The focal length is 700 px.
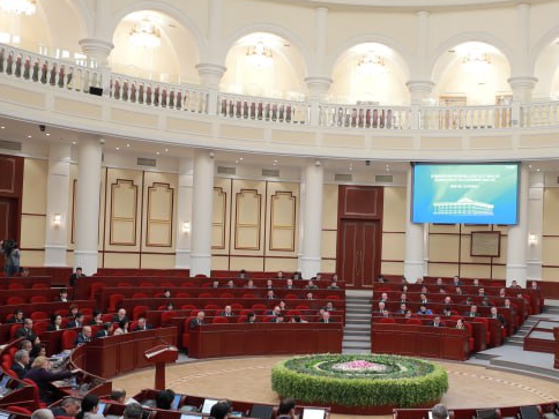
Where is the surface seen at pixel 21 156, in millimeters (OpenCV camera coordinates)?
(-6156, -1256, 18368)

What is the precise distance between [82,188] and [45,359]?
9.61 metres

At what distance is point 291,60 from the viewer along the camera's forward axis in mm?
21765

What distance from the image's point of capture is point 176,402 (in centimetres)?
633

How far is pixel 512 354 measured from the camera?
12.8m

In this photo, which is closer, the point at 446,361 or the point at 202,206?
the point at 446,361

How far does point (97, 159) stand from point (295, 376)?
9.23 metres

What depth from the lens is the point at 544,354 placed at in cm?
1264

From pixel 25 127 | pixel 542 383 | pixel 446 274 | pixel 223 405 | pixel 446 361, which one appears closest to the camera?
pixel 223 405

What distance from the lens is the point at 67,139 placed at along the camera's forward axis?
17.6 m

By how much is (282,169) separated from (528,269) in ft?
25.0

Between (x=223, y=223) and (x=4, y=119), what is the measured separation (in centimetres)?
698

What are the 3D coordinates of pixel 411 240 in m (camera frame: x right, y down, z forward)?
(3.60, 0.84, 18.46)

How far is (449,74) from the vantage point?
21199 mm

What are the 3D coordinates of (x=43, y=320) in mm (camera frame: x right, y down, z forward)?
(-3555, 1734, 11404)

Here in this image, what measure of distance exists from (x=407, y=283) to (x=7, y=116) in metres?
9.63

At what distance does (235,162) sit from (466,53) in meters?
7.57

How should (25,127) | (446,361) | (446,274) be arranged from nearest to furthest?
(446,361)
(25,127)
(446,274)

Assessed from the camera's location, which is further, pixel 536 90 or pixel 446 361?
pixel 536 90

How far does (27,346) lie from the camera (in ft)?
28.5

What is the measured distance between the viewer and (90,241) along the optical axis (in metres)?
16.8

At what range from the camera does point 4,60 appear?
15.2m

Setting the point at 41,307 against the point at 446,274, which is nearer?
the point at 41,307
